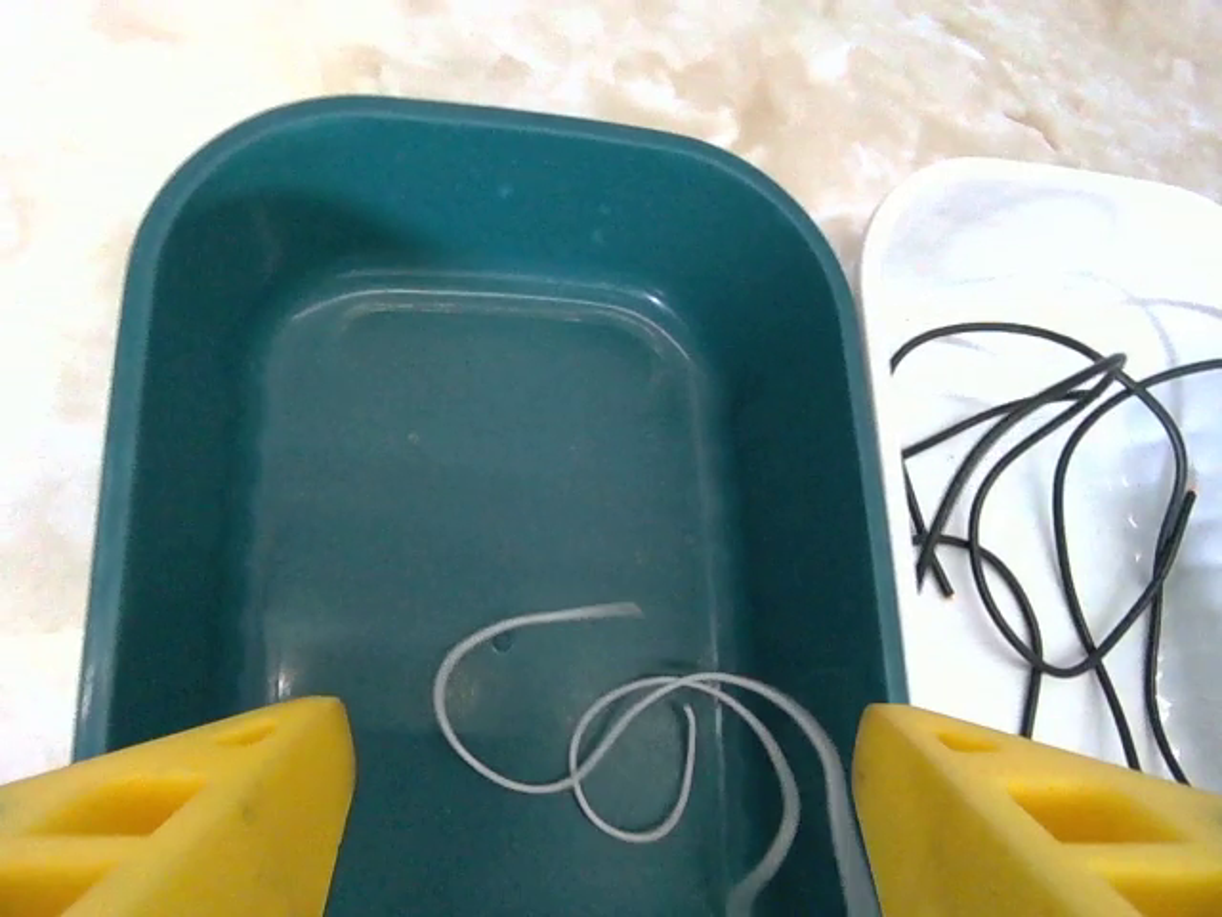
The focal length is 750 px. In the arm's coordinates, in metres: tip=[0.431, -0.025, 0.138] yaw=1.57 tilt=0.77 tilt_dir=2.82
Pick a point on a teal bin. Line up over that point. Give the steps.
Teal bin: at (464, 367)
Spot straight below the gripper: (471, 700)
Offset right in the image ≈ -0.007 m
Offset up in the image ≈ 0.095 m
Image right, in the arm's axes = (cos(yaw), sin(yaw)) = (cos(1.57), sin(1.57)) = (0.001, 1.000)
Image up, in the arm's axes = (-sin(yaw), cos(yaw)) = (-1.000, 0.001)
Move = offset right · image right + offset up · image up = -0.007 · (0.001, 1.000) + 0.095 · (-1.000, 0.001) = (-0.095, -0.007) m
Target = tip + move = (0.431, -0.025) + (-0.095, -0.007) = (0.336, -0.032) m
Distance to move = √((-0.095)² + (-0.007)²) = 0.095 m
Already lined up (within 0.02 m)? 0.095 ≥ 0.02, so no
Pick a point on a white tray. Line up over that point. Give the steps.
White tray: at (1104, 258)
Spot straight below the gripper: (471, 700)
Offset right in the image ≈ 0.201 m
Offset up in the image ≈ 0.144 m
Image right, in the arm's axes = (cos(yaw), sin(yaw)) = (cos(1.57), sin(1.57)) = (0.001, 1.000)
Image up, in the arm's axes = (-sin(yaw), cos(yaw)) = (-1.000, 0.001)
Move = offset right · image right + offset up · image up = 0.201 · (0.001, 1.000) + 0.144 · (-1.000, 0.001) = (-0.144, 0.201) m
Target = tip + move = (0.431, -0.025) + (-0.144, 0.201) = (0.287, 0.176) m
Distance to move = √((-0.144)² + 0.201²) = 0.247 m
Already lined up (within 0.02 m)? 0.247 ≥ 0.02, so no
